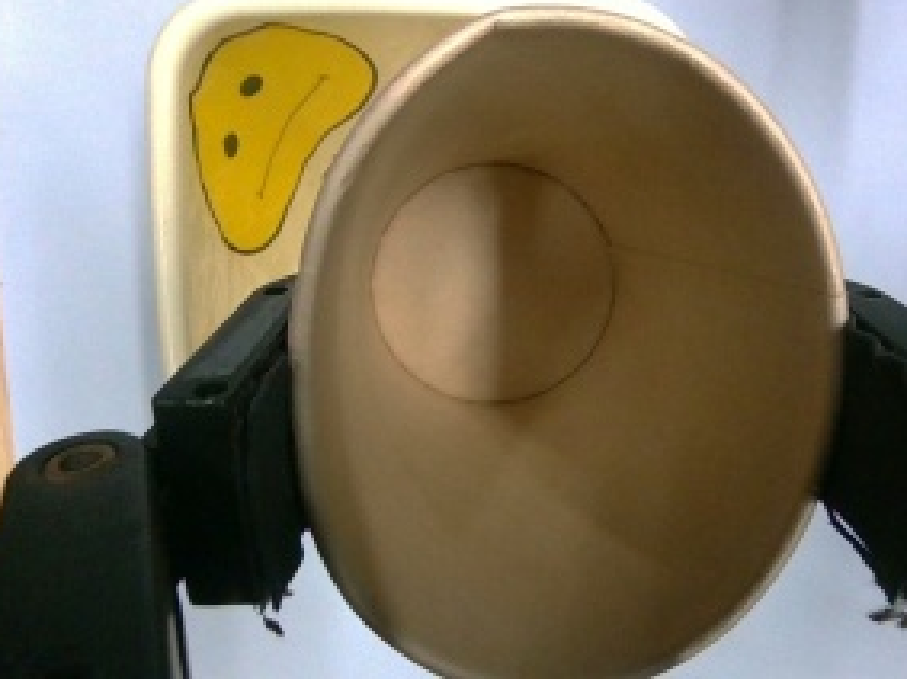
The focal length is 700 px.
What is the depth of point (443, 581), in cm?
9.0
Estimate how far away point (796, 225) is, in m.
0.083
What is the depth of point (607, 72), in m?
0.082
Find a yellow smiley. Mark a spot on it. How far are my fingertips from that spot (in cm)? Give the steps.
Where the fingertips would meet: at (560, 334), depth ≈ 11.2 cm
Yellow smiley: at (286, 78), depth ≈ 22.4 cm
Forward = object depth − fingertip depth = 22.4 − 11.2 = 11.2 cm
Right of the fingertips ≈ -7.8 cm
Down from the fingertips ≈ -7.6 cm
Distance = √(forward² + right² + down²) = √(11.2² + (-7.8)² + (-7.6)²) = 15.6 cm
